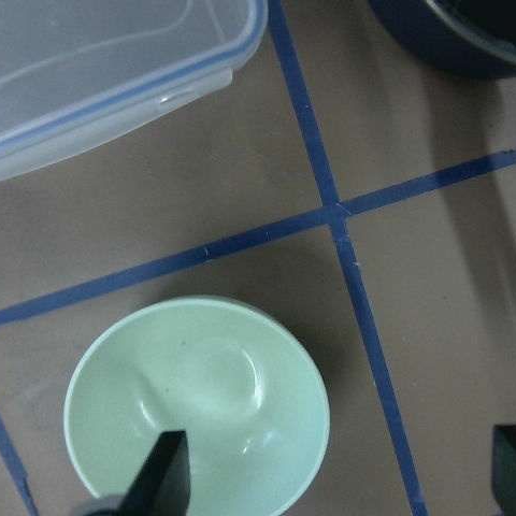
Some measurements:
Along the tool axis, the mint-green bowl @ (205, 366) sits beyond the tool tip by 14.0 centimetres.
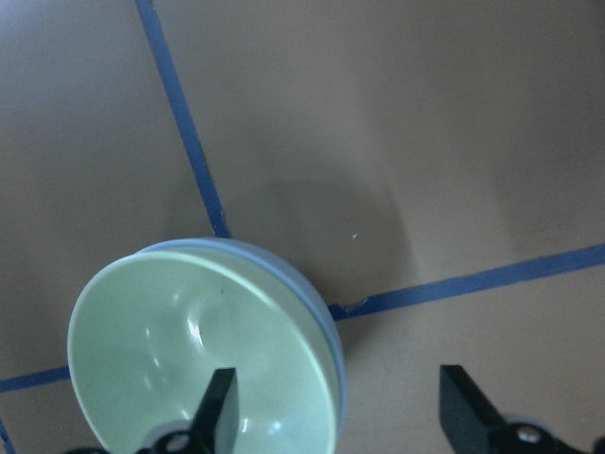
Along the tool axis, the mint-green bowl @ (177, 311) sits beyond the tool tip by 9.3 centimetres.
